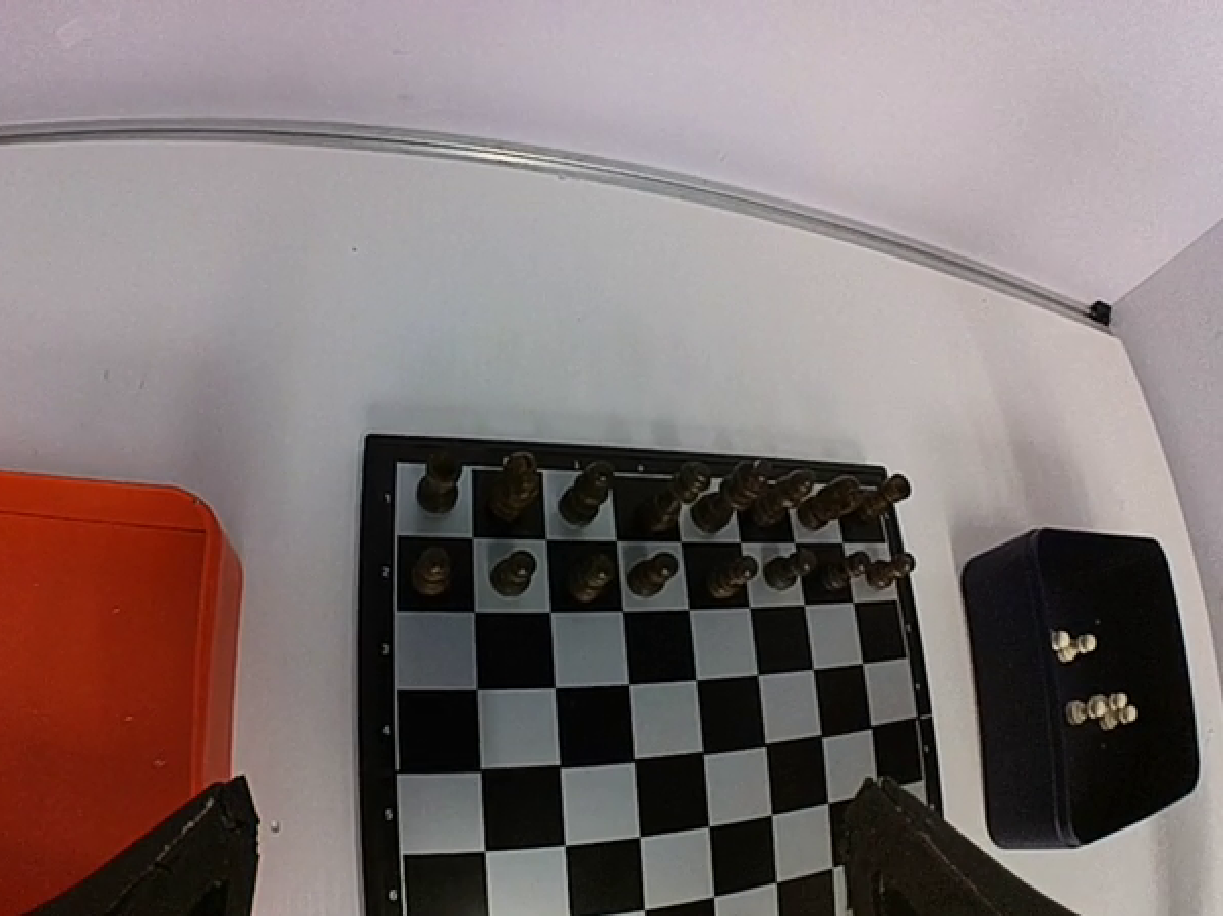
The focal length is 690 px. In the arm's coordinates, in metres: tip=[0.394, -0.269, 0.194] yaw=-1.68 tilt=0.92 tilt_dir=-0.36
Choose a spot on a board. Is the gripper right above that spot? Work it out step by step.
Board: at (613, 735)
Spot straight below the gripper: (416, 796)
Offset right in the image ~ 0.079 m
Offset up in the image ~ 0.026 m
Image right, in the arm's axes = (cos(yaw), sin(yaw)) = (cos(-1.68), sin(-1.68)) = (-0.109, -0.994)
Image up, in the arm's axes = (-sin(yaw), cos(yaw)) = (0.994, -0.109)
Move = offset right * image right + offset up * image up = 0.079 * (-0.109, -0.994) + 0.026 * (0.994, -0.109) = (0.017, -0.081) m
Target = tip + move = (0.394, -0.269) + (0.017, -0.081) = (0.411, -0.350) m
Length of the move = sqrt(0.017**2 + (-0.081)**2) = 0.083 m
Lined up (within 0.02 m)? 0.083 >= 0.02, so no
